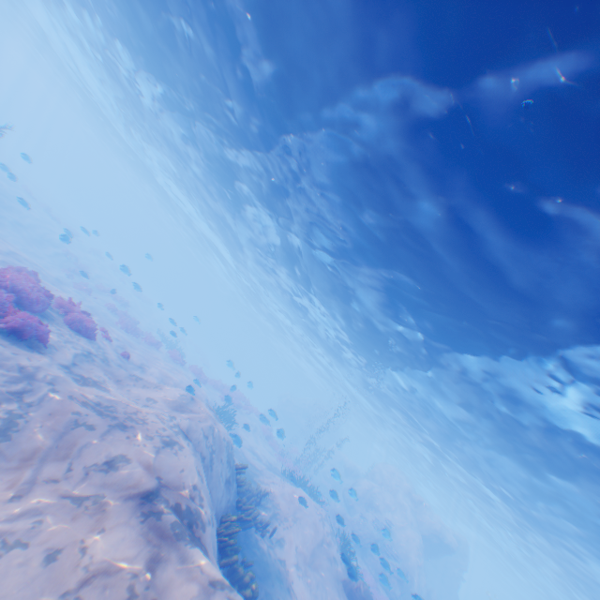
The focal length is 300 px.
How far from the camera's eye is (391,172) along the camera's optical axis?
9664 mm

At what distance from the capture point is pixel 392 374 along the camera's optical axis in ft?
75.3

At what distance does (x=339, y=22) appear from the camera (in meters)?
7.60

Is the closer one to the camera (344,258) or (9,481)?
(9,481)

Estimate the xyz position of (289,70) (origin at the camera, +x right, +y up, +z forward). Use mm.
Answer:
(-358, 7611, 9961)

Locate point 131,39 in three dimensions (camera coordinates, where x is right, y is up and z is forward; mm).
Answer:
(-9694, 14986, 17281)

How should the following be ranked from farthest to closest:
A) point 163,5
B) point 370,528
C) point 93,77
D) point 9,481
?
point 93,77, point 370,528, point 163,5, point 9,481

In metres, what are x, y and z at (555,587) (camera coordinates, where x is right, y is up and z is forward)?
(25.31, -28.46, 29.72)

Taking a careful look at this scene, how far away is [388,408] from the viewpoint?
3100cm

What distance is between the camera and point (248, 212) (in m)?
22.3

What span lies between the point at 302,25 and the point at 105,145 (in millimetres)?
64586

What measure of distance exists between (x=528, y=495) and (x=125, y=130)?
50.2 m

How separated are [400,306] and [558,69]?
10.6 m

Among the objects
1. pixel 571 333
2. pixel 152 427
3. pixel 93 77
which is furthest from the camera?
pixel 93 77

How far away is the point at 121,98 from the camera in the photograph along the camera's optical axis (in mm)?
27156

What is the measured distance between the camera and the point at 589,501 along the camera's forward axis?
46.5ft

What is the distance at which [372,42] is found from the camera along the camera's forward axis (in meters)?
7.34

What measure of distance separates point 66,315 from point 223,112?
38.7 ft

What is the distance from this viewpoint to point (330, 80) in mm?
9000

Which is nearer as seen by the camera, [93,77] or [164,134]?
[164,134]

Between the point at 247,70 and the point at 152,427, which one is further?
the point at 247,70

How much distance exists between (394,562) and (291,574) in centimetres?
1492

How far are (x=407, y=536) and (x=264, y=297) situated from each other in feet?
95.2
